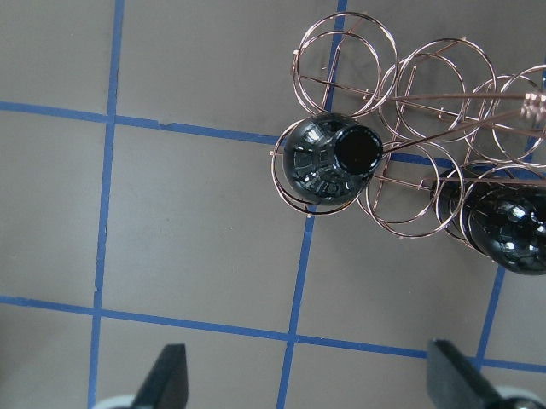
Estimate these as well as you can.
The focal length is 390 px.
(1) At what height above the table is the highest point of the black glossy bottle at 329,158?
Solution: It reaches 25.5 centimetres.
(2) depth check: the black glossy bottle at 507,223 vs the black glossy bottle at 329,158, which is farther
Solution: The black glossy bottle at 507,223 is more distant.
